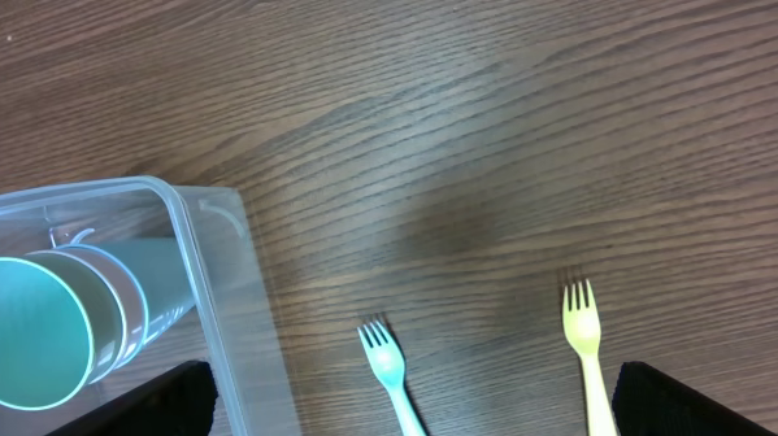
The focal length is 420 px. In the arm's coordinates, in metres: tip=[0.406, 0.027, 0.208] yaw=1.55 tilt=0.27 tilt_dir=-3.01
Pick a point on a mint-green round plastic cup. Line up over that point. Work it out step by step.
Mint-green round plastic cup: pixel (43, 326)
Where the gripper would land: (421, 234)
Error right in the picture ≈ -0.189 m
Error up in the picture ≈ -0.032 m
Picture right, in the arm's axes = (cos(yaw), sin(yaw)) = (cos(1.55), sin(1.55)) = (0.021, 1.000)
Picture up, in the arm's axes = (-sin(yaw), cos(yaw)) = (-1.000, 0.021)
Move = error right * picture right + error up * picture up = -0.189 * (0.021, 1.000) + (-0.032) * (-1.000, 0.021) = (0.028, -0.190) m
Goal = tip + move = (0.406, 0.027) + (0.028, -0.190) = (0.434, -0.163) m
Distance to move = sqrt(0.028^2 + (-0.190)^2) = 0.192 m
Lined up before moving (within 0.02 m)? 0.192 >= 0.02, so no
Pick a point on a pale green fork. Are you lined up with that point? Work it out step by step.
Pale green fork: pixel (581, 315)
Where the gripper would land: (421, 234)
Error right in the picture ≈ 0.115 m
Error up in the picture ≈ -0.057 m
Picture right, in the arm's axes = (cos(yaw), sin(yaw)) = (cos(1.55), sin(1.55)) = (0.021, 1.000)
Picture up, in the arm's axes = (-sin(yaw), cos(yaw)) = (-1.000, 0.021)
Move = error right * picture right + error up * picture up = 0.115 * (0.021, 1.000) + (-0.057) * (-1.000, 0.021) = (0.059, 0.114) m
Goal = tip + move = (0.406, 0.027) + (0.059, 0.114) = (0.465, 0.141) m
Distance to move = sqrt(0.059^2 + 0.114^2) = 0.128 m
Lined up (within 0.02 m)? 0.128 >= 0.02, so no
